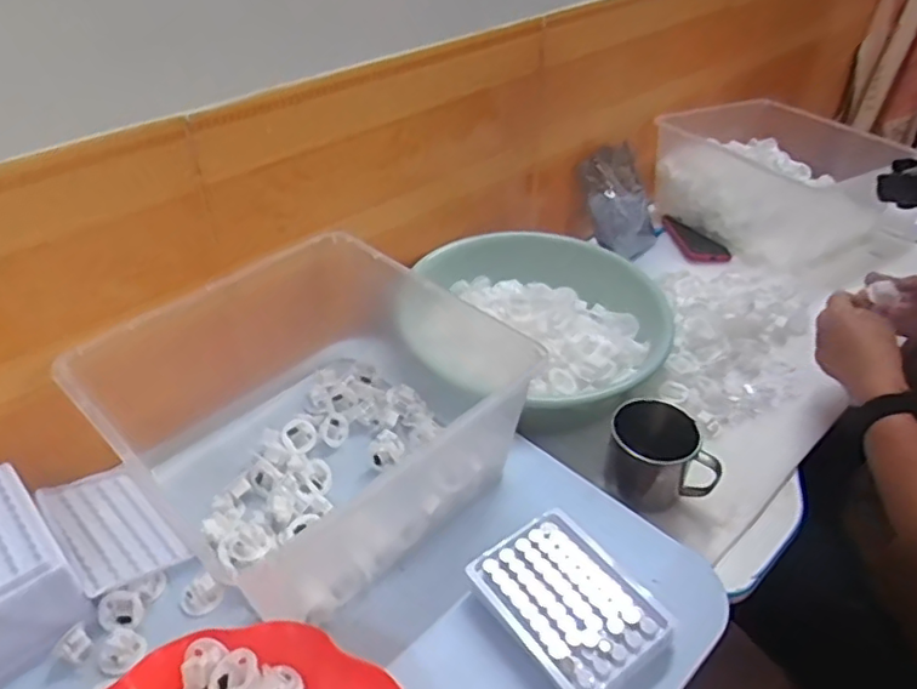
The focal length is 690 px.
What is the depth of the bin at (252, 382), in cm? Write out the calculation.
Edge pixels: (208, 569), (507, 326)
Actual size: about 34.3 cm
Apparent size = sqrt((507 - 208)^2 + (569 - 326)^2) = 385 px
Depth = focal length * actual size / apparent size = 690 * 34.3 / 385 = 61.5 cm
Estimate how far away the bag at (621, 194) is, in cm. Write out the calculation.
Edge pixels: (601, 146), (633, 259)
Actual size: about 17.5 cm
Apparent size = sqrt((633 - 601)^2 + (259 - 146)^2) = 117 px
Depth = focal length * actual size / apparent size = 690 * 17.5 / 117 = 103.2 cm
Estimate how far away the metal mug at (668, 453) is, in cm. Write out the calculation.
Edge pixels: (604, 463), (722, 464)
Actual size: about 11.7 cm
Apparent size = sqrt((722 - 604)^2 + (464 - 463)^2) = 118 px
Depth = focal length * actual size / apparent size = 690 * 11.7 / 118 = 68.4 cm
